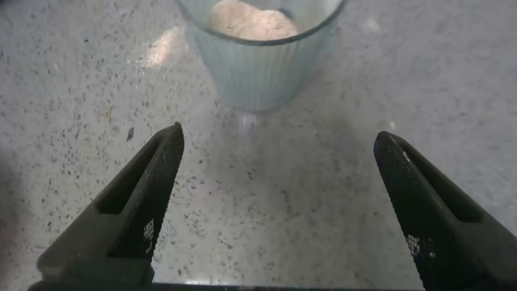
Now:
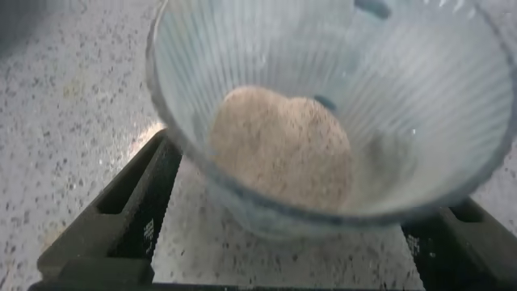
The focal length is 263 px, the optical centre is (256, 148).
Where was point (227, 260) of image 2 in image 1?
[218, 126]
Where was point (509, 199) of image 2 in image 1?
[422, 93]
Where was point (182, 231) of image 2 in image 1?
[189, 108]
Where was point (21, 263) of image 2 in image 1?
[86, 125]
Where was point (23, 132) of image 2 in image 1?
[69, 39]
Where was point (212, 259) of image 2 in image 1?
[208, 125]
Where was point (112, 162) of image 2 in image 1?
[136, 61]
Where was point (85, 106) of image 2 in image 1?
[111, 20]
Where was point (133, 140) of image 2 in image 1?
[150, 46]
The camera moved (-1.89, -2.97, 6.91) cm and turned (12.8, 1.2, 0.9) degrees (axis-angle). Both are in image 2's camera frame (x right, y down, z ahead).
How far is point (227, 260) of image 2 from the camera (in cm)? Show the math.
Same point in image 1: (218, 126)
Lens distortion: small
Without the rotation = (218, 126) rotated by (-12.8, -1.2, -0.9) degrees = (212, 186)
Disparity in y = 186 - 260 = -74 px
Pixels from centre = 186 - 148 = 38 px
Depth = (focal length * move down - pixels from centre * move ahead) / disparity = (263 * (-2.97) - 38 * 6.91) / (-74) = (-781.11 - 262.58) / (-74) = -1043.69 / (-74) = 14.1 cm
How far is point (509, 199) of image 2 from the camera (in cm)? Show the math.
Same point in image 1: (422, 93)
Lens distortion: small
Without the rotation = (422, 93) rotated by (-12.8, -1.2, -0.9) degrees = (410, 150)
Disparity in x = 410 - 509 = -99 px
Pixels from centre = 410 - 256 = 154 px
Depth = (focal length * move right - pixels from centre * move ahead) / disparity = (263 * (-1.89) - 154 * 6.91) / (-99) = (-497.07 - 1064.14) / (-99) = -1561.21 / (-99) = 15.8 cm
